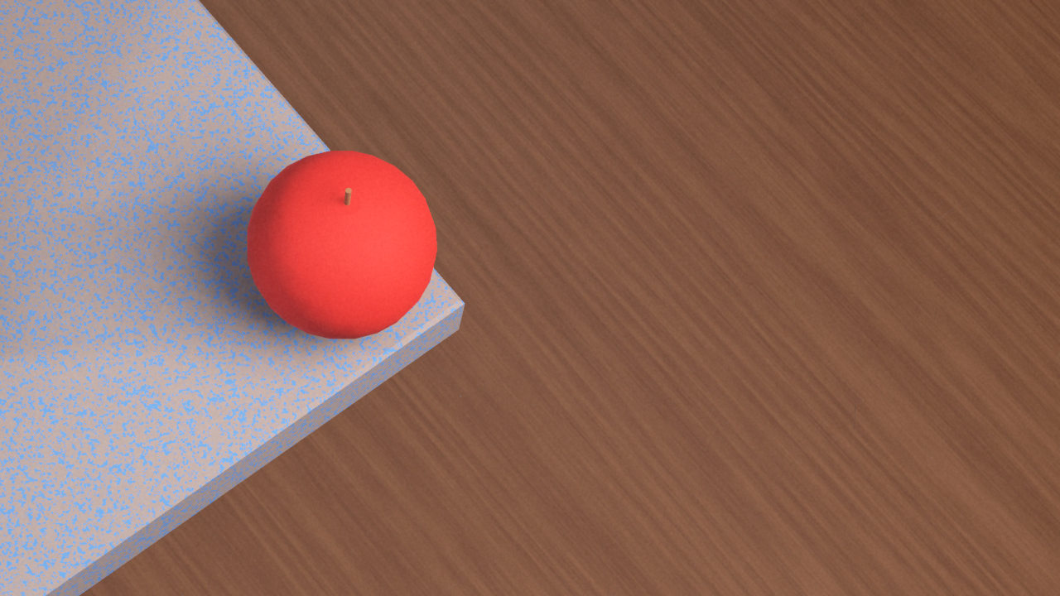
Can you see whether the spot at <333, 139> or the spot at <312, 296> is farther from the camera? The spot at <333, 139> is more distant.
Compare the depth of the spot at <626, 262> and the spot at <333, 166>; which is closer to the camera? It looks like the spot at <333, 166> is nearer.
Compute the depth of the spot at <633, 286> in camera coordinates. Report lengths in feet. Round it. It's 7 ft away.
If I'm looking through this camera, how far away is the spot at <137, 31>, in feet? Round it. I'd estimate 3 ft.
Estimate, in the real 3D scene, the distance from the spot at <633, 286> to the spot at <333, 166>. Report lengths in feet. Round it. Just about 4 ft.
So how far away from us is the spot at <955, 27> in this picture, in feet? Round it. Roughly 7 ft from the viewpoint.
